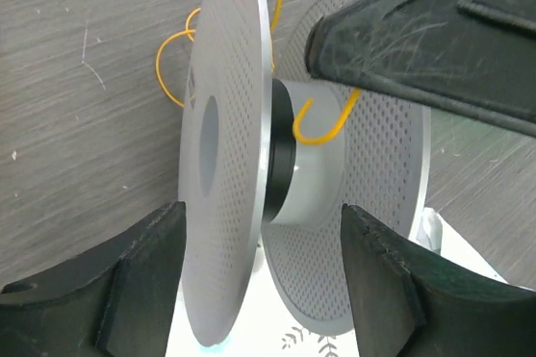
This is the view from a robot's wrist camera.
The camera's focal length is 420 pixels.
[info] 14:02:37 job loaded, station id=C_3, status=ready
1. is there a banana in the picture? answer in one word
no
2. Gripper pointing at the spool seen at column 232, row 75 with under 0.5 in of offset from its axis? Yes or no?
No
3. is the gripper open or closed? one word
open
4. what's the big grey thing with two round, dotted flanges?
it's a spool.
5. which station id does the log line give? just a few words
station id C_3
